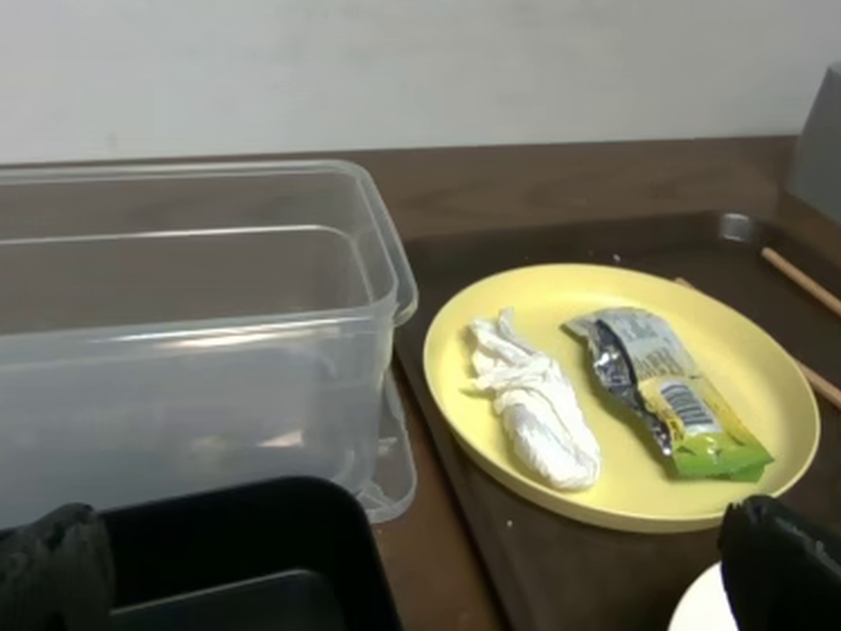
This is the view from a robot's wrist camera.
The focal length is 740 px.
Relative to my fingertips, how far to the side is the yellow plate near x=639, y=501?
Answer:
right: 0.095 m
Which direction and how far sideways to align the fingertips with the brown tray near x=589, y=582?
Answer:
right: 0.067 m
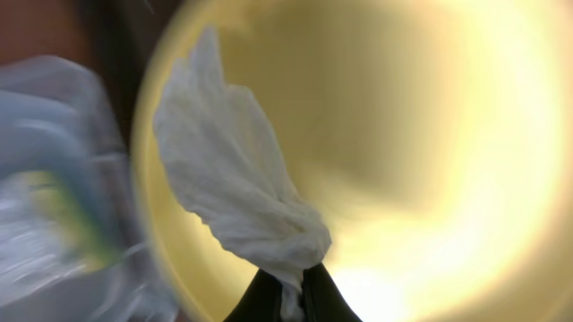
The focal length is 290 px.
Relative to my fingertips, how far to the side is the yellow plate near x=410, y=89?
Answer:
right: 0.052 m
